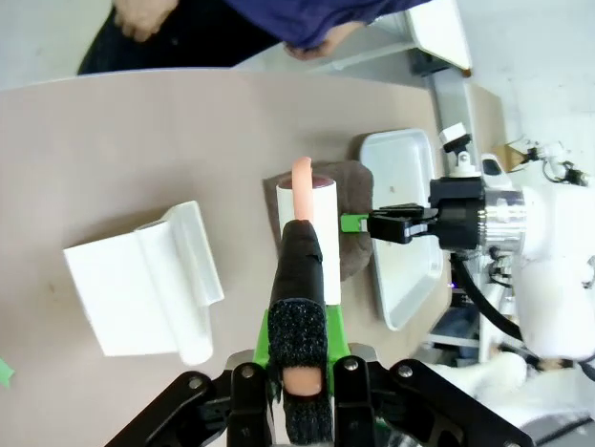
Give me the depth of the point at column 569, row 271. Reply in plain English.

28.4 cm.

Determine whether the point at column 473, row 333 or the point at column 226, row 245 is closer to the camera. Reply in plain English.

The point at column 226, row 245 is closer to the camera.

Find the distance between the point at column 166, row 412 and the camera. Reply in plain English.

It's roughly 8.3 cm from the lens.

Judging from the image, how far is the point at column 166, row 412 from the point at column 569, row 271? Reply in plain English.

I'd say 38.4 cm.

